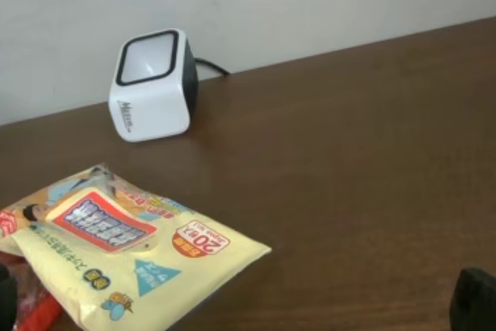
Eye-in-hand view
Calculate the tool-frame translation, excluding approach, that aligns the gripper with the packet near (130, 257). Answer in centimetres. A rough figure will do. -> 7 cm left, 14 cm down.
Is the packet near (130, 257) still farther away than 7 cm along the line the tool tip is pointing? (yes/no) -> Yes.
